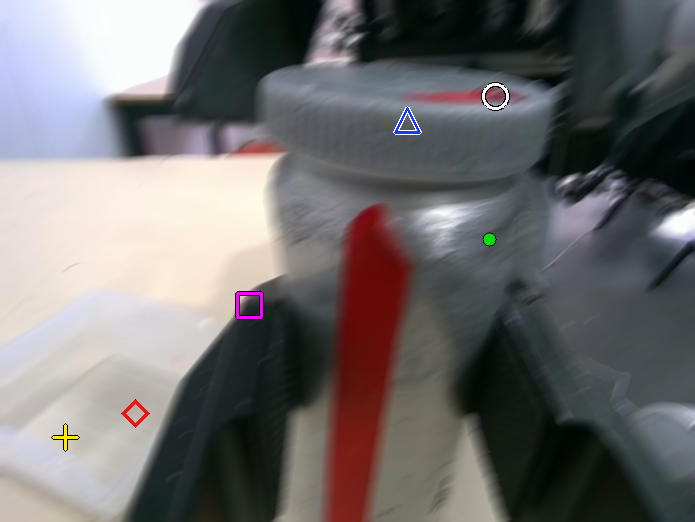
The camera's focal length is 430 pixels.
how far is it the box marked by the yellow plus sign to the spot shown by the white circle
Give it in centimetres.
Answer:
Somewhere around 26.0 cm.
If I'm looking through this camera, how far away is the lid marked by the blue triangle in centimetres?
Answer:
About 5.5 cm from the camera.
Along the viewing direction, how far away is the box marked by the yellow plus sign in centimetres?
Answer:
Approximately 22.2 cm.
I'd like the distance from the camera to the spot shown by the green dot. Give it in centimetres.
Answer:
Its depth is about 6.4 cm.
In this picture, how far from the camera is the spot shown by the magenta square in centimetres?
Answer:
7.7 cm.
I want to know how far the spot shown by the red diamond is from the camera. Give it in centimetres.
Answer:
The spot shown by the red diamond sits about 23.7 cm away.
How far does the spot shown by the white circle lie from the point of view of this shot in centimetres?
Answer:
It's roughly 6.4 cm from the lens.
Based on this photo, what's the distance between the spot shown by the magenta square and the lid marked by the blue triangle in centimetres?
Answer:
About 4.3 cm apart.
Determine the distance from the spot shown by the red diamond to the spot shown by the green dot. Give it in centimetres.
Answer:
I'd say 23.9 cm.
